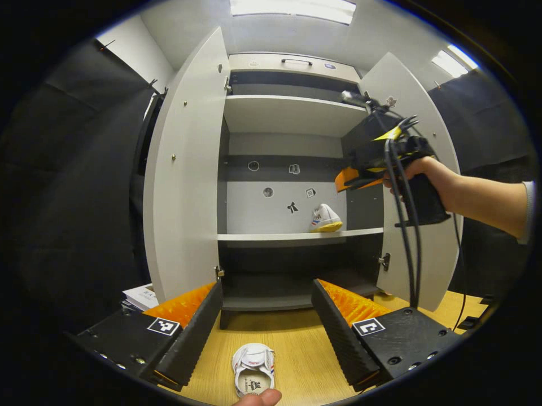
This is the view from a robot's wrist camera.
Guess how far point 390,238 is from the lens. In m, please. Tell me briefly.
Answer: Point 390,238 sits 0.378 metres from the camera.
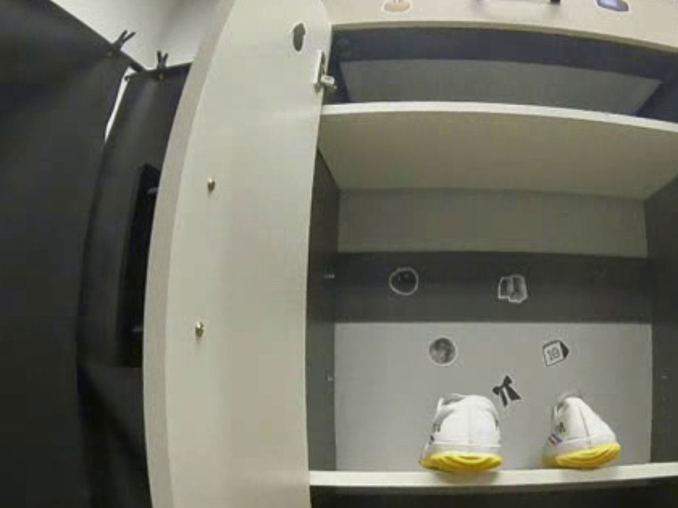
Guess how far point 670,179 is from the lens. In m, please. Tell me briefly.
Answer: Point 670,179 sits 0.601 metres from the camera.
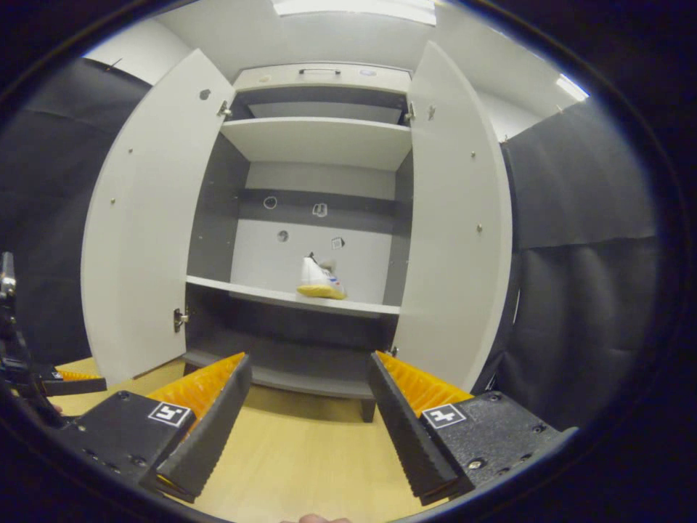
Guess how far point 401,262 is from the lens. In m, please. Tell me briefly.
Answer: Point 401,262 sits 0.556 metres from the camera.
